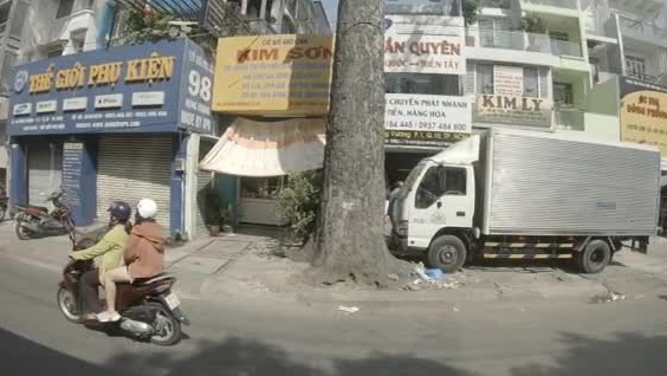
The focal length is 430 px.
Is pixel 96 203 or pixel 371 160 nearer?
pixel 371 160

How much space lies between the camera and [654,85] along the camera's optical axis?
18098mm

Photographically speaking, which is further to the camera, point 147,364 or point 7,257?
point 7,257

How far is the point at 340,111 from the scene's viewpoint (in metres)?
7.21

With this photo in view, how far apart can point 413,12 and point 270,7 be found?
290 inches

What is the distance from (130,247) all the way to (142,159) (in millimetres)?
8522

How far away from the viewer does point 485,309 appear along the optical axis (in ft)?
20.1

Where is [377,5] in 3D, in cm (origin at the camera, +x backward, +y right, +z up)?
(-730, 76, 312)

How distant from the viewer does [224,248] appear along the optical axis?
9962 millimetres

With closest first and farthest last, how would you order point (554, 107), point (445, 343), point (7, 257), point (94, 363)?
point (94, 363) → point (445, 343) → point (7, 257) → point (554, 107)

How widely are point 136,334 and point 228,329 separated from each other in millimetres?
1022

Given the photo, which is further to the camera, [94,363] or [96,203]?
[96,203]

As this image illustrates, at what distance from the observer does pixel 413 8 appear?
851 inches

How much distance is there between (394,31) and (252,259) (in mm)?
9147

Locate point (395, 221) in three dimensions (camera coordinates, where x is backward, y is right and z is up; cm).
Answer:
(-877, 127, -69)

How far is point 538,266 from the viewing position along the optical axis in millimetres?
9027

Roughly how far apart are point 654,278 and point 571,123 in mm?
10560

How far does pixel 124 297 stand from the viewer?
4310 millimetres

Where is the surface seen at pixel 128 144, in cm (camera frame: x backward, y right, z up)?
(-1221, -576, 121)

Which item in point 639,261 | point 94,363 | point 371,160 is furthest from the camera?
point 639,261

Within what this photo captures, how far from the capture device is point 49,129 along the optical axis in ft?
42.7

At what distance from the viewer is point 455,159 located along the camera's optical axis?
8.35m

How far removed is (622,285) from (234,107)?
972cm
